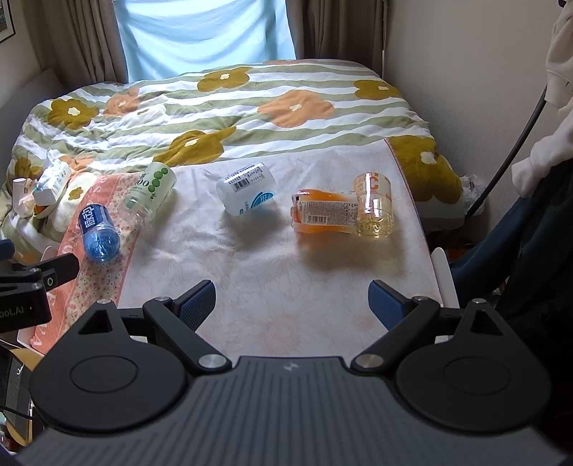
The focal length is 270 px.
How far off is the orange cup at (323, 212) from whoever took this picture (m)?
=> roughly 0.338 m
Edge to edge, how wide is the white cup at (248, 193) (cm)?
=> roughly 8.4 cm
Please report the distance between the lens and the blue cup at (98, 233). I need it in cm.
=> roughly 32.4 cm
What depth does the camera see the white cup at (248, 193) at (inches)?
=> roughly 14.7 in
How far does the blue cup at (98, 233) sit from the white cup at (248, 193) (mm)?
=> roughly 238 mm
